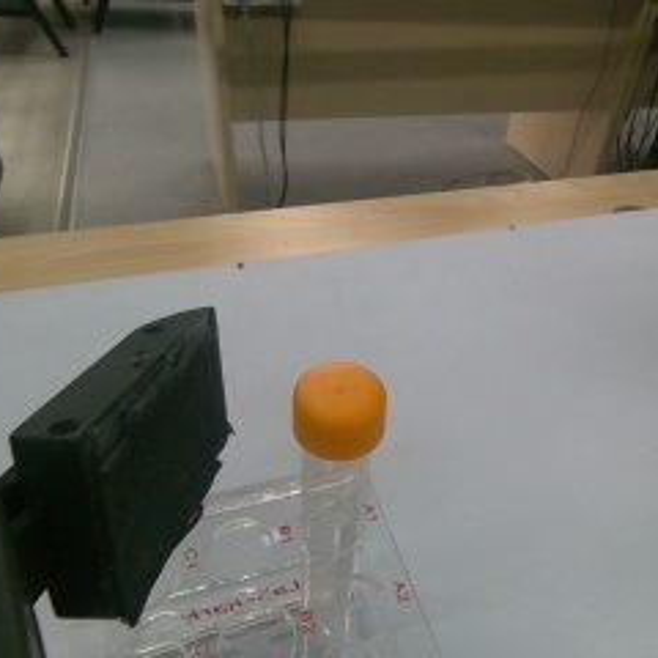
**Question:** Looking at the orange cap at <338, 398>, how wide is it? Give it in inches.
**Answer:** approximately 0.8 inches

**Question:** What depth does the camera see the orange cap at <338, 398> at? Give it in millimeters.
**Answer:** approximately 129 millimeters

